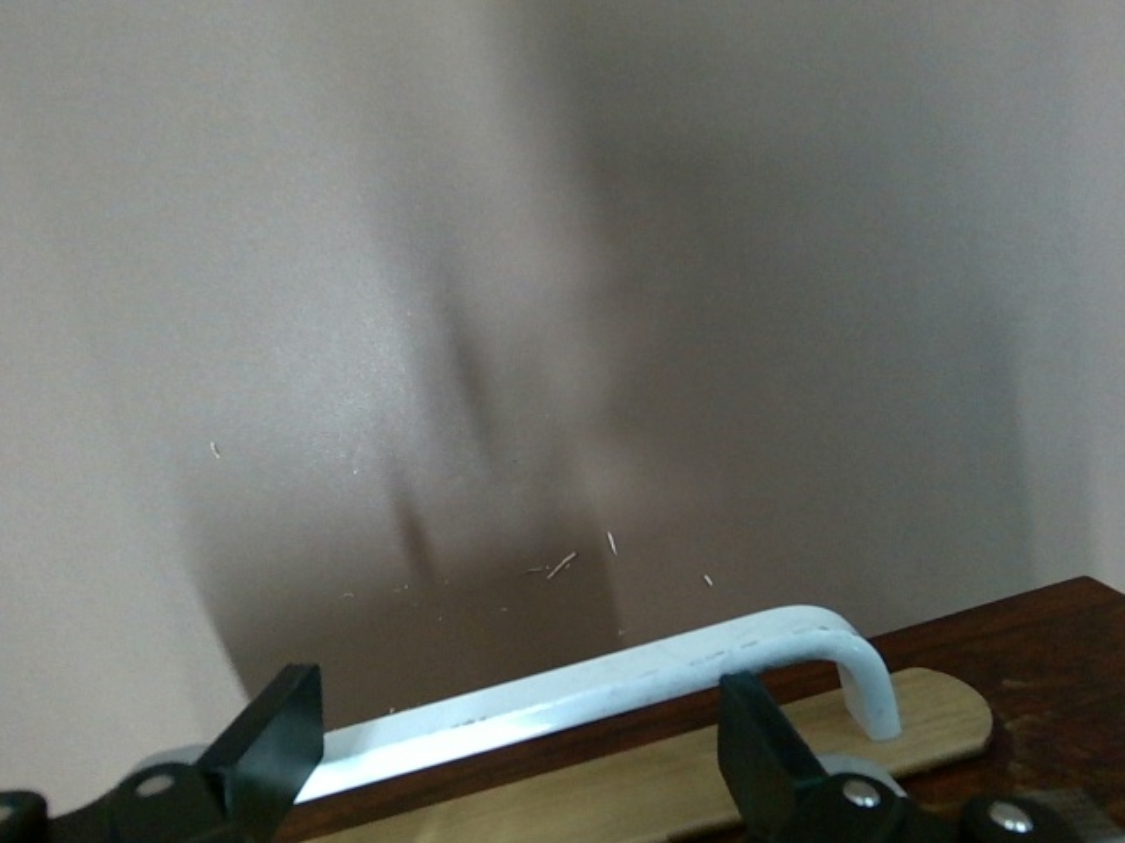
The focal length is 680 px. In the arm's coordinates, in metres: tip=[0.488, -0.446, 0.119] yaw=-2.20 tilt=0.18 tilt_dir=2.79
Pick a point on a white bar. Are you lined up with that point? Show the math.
White bar: at (501, 715)
Where the gripper would land: (525, 686)
Offset right in the picture ≈ -0.005 m
Offset up in the picture ≈ 0.001 m
Picture right, in the arm's axes = (cos(yaw), sin(yaw)) = (cos(-2.20), sin(-2.20)) = (-0.589, -0.808)
Picture up, in the arm's axes = (-sin(yaw), cos(yaw)) = (0.808, -0.589)
Move = offset right × picture right + offset up × picture up = -0.005 × (-0.589, -0.808) + 0.001 × (0.808, -0.589) = (0.004, 0.003) m
New position = tip + move = (0.488, -0.446) + (0.004, 0.003) = (0.492, -0.443) m
Length of the move = √(0.004² + 0.003²) = 0.005 m
Lined up (within 0.02 m)? 0.005 < 0.02, so yes
